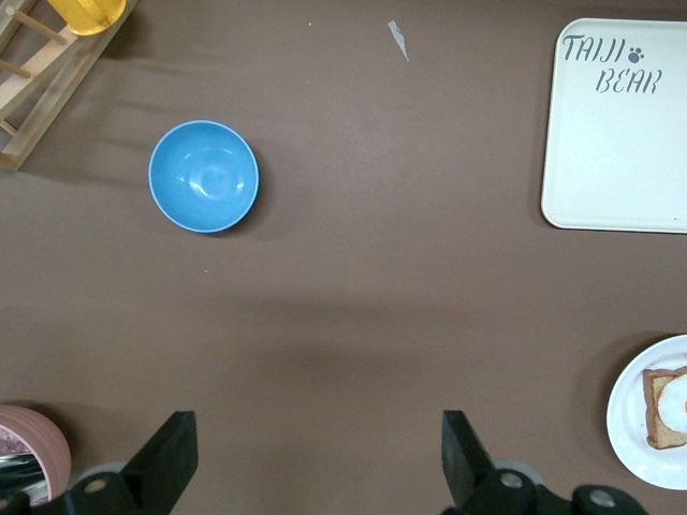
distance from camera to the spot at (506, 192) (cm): 55.4
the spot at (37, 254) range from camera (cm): 56.7
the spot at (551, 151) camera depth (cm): 54.6
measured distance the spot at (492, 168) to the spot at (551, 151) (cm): 8.0
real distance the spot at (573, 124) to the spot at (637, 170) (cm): 10.5
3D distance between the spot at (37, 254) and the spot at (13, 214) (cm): 6.2
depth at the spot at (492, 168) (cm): 55.1
